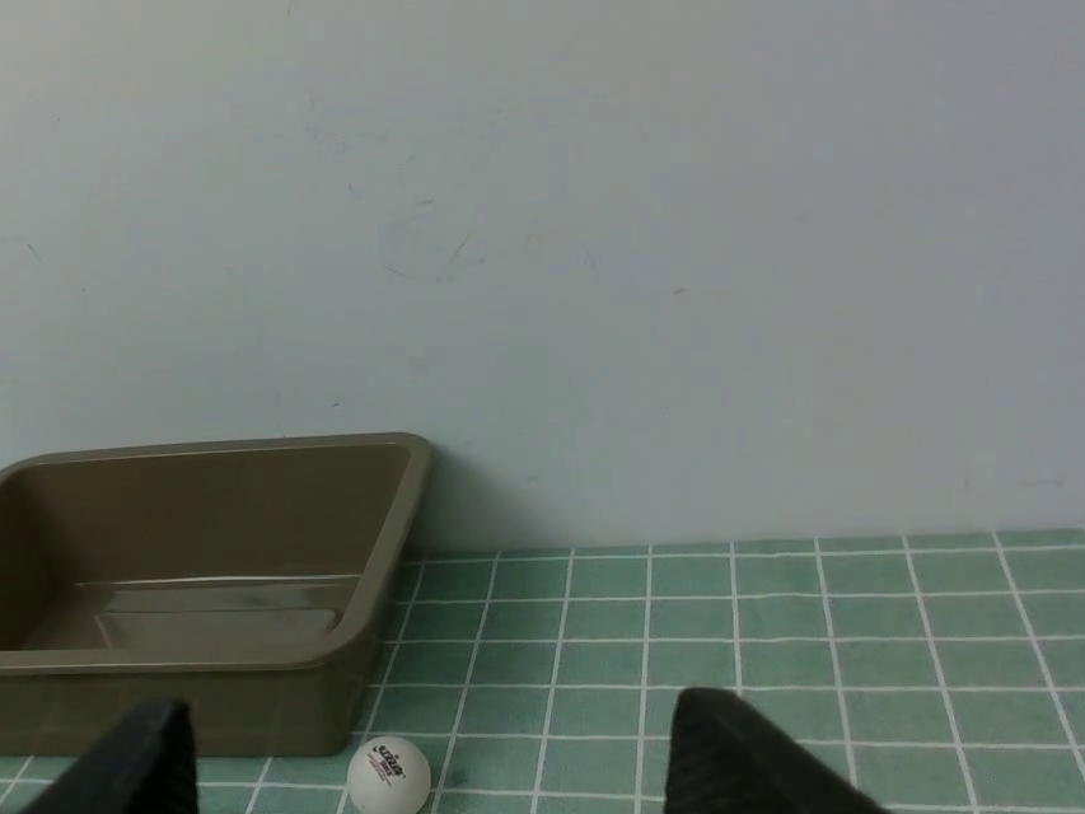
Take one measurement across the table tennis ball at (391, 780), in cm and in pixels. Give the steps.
Real size ≈ 3.9 cm
Edge pixels: (347, 780), (430, 780)
Size in pixels = 430 − 347 = 83 px
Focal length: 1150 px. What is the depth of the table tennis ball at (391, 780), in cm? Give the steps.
Depth = focal length × real size / size in pixels = 1150 × 3.9 / 83 = 54.0 cm
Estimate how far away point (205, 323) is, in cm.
71.2
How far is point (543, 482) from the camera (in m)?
0.719
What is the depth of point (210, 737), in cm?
60.4
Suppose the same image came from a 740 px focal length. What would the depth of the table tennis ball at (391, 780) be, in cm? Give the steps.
Depth = focal length × real size / size in pixels = 740 × 3.9 / 83 = 34.8 cm
